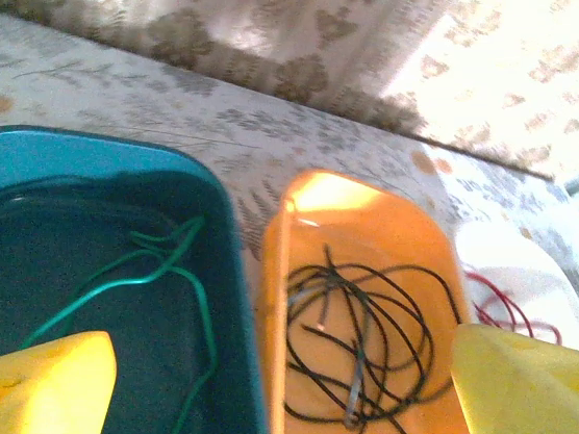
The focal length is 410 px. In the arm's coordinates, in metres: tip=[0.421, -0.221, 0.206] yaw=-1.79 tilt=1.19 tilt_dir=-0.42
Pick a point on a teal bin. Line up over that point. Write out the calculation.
Teal bin: pixel (94, 143)
Going straight down, the gripper lands: below the picture
Error right in the picture ~ -0.068 m
Error up in the picture ~ 0.153 m
Picture right, in the arm's axes = (cos(yaw), sin(yaw)) = (cos(-1.79), sin(-1.79)) = (-0.217, -0.976)
Picture up, in the arm's axes = (-sin(yaw), cos(yaw)) = (0.976, -0.217)
Move = error right * picture right + error up * picture up = -0.068 * (-0.217, -0.976) + 0.153 * (0.976, -0.217) = (0.164, 0.033) m
Goal = tip + move = (0.421, -0.221) + (0.164, 0.033) = (0.585, -0.188) m
Length of the move = sqrt(0.164**2 + 0.033**2) = 0.167 m
Already lined up (within 0.02 m)? 0.167 >= 0.02, so no
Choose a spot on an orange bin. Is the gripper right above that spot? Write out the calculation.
Orange bin: pixel (354, 210)
Going straight down, the gripper lands: below the picture
Error right in the picture ~ 0.144 m
Error up in the picture ~ 0.186 m
Picture right, in the arm's axes = (cos(yaw), sin(yaw)) = (cos(-1.79), sin(-1.79)) = (-0.217, -0.976)
Picture up, in the arm's axes = (-sin(yaw), cos(yaw)) = (0.976, -0.217)
Move = error right * picture right + error up * picture up = 0.144 * (-0.217, -0.976) + 0.186 * (0.976, -0.217) = (0.150, -0.181) m
Goal = tip + move = (0.421, -0.221) + (0.150, -0.181) = (0.571, -0.402) m
Length of the move = sqrt(0.150**2 + (-0.181)**2) = 0.235 m
Lined up (within 0.02 m)? 0.235 >= 0.02, so no
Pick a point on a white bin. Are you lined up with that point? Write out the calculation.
White bin: pixel (525, 262)
Going straight down, the gripper lands: below the picture
Error right in the picture ~ 0.349 m
Error up in the picture ~ 0.180 m
Picture right, in the arm's axes = (cos(yaw), sin(yaw)) = (cos(-1.79), sin(-1.79)) = (-0.217, -0.976)
Picture up, in the arm's axes = (-sin(yaw), cos(yaw)) = (0.976, -0.217)
Move = error right * picture right + error up * picture up = 0.349 * (-0.217, -0.976) + 0.180 * (0.976, -0.217) = (0.100, -0.380) m
Goal = tip + move = (0.421, -0.221) + (0.100, -0.380) = (0.521, -0.601) m
Length of the move = sqrt(0.100**2 + (-0.380)**2) = 0.393 m
Lined up (within 0.02 m)? 0.393 >= 0.02, so no
